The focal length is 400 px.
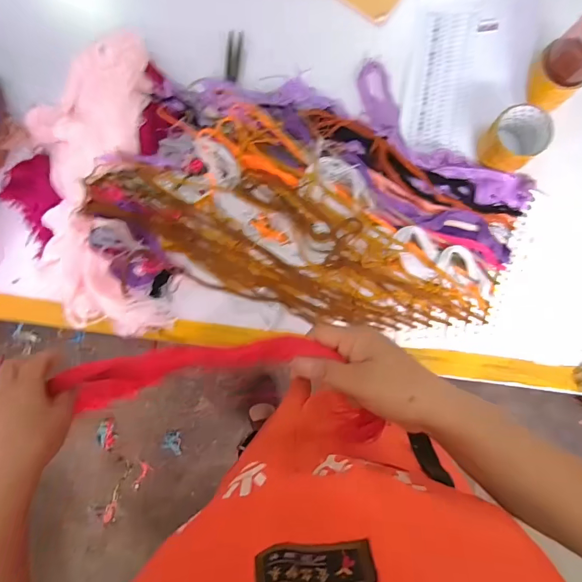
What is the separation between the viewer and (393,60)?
69.0 cm

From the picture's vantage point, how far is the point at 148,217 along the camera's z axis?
63.0 centimetres

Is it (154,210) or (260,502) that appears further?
(154,210)

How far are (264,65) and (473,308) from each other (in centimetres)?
55.7

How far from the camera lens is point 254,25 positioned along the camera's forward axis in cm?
70.4

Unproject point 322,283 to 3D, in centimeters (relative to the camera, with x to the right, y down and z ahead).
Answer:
(5.2, -1.2, 65.1)

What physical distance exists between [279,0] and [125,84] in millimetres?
312

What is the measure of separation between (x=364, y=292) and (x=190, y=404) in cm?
90.8

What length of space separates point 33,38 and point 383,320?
33.41 inches

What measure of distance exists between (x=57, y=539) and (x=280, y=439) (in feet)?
4.504

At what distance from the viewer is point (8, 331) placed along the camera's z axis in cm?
136.1

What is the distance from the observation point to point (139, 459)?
1.315 m

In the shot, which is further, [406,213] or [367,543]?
[406,213]

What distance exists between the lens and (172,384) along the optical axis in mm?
1321

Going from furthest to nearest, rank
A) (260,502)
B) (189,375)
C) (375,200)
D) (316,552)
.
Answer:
(189,375), (375,200), (260,502), (316,552)

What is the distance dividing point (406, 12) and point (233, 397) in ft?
3.742

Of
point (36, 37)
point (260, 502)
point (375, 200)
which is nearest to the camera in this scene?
point (260, 502)

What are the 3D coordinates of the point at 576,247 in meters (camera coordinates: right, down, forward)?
(0.476, -0.072, 0.661)

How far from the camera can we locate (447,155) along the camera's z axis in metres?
0.669

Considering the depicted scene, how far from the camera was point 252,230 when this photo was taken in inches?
24.96

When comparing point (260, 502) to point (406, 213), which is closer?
point (260, 502)

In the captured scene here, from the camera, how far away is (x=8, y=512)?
36.0 cm

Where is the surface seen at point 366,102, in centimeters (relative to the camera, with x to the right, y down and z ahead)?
(13.1, -33.0, 69.2)
